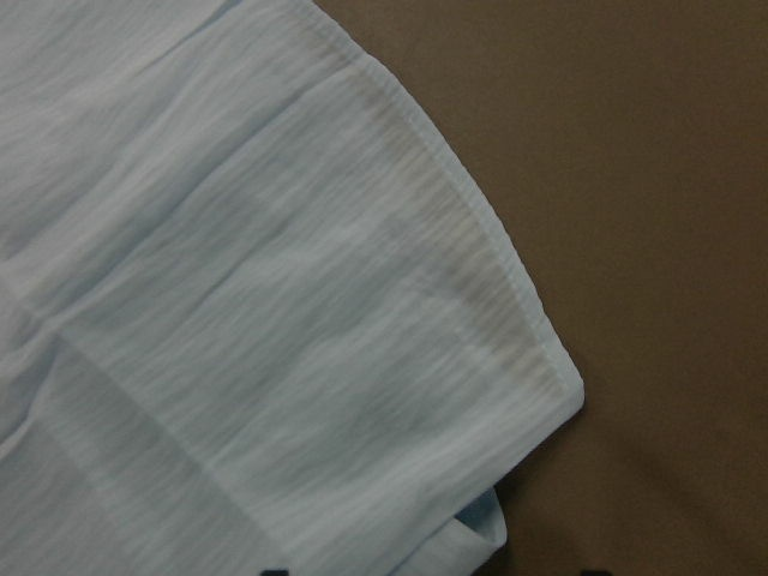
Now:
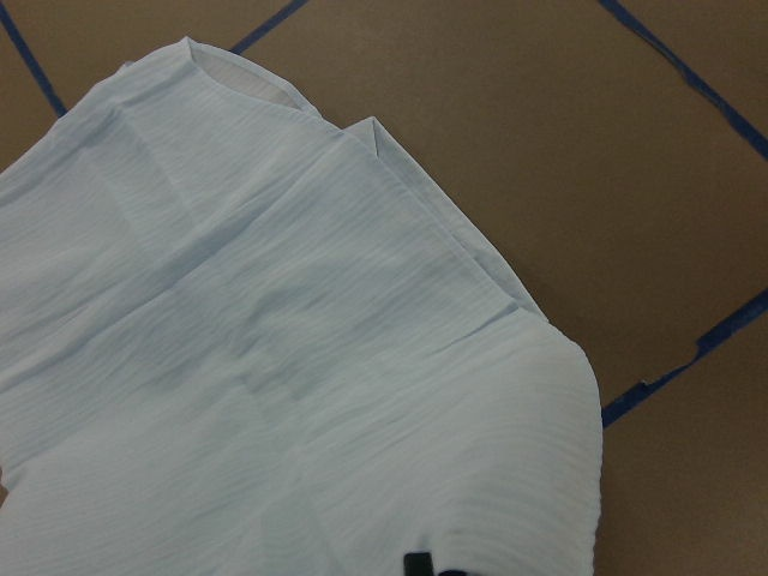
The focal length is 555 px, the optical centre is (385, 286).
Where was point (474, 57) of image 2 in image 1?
out of view
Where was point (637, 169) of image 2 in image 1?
out of view
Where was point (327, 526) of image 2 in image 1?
out of view
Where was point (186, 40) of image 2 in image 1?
out of view
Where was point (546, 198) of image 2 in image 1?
[644, 204]
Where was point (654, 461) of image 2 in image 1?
out of view
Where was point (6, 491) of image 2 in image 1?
out of view
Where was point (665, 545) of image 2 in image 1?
out of view
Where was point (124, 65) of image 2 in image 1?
out of view
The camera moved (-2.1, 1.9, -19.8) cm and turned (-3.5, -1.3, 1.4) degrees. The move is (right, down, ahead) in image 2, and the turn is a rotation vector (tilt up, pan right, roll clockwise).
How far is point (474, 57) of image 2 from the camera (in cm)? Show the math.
Match in image 1: out of view, so can't triangulate
Depth ≈ 40.9 cm
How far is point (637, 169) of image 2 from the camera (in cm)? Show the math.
Match in image 1: out of view, so can't triangulate
Depth ≈ 36.9 cm
